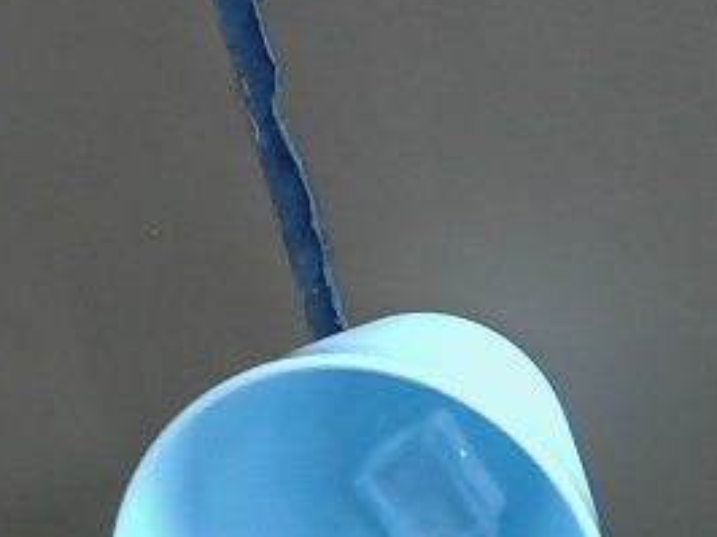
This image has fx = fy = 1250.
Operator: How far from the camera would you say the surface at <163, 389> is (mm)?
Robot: 282 mm
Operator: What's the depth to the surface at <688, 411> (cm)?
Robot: 25.8 cm
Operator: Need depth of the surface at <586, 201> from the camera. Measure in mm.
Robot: 255 mm
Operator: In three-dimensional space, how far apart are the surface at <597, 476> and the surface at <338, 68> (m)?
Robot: 0.099 m
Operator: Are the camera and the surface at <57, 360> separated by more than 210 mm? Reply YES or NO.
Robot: YES
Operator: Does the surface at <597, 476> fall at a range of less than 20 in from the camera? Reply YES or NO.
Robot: YES
